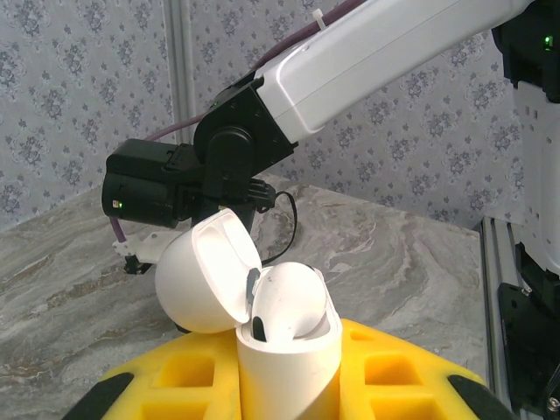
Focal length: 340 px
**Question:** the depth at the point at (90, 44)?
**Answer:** 61.7 centimeters

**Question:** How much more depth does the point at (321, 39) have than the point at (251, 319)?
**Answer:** 14.5 centimeters

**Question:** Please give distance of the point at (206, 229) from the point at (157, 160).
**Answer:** 20.3 centimeters

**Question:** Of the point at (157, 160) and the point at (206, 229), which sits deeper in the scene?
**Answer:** the point at (157, 160)

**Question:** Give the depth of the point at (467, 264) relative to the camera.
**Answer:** 55.5 centimeters

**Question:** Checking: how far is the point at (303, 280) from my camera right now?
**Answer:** 6.9 centimeters

